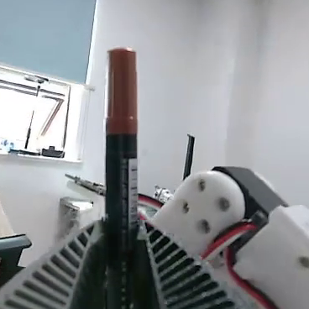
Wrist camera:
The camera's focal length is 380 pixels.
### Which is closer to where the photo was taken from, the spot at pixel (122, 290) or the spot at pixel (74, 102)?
the spot at pixel (122, 290)

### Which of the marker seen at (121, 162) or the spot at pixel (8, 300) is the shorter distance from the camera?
the spot at pixel (8, 300)

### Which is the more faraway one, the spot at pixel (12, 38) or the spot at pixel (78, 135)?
the spot at pixel (78, 135)

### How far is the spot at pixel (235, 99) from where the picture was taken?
3.42 m

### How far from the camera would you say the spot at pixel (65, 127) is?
2.81 m

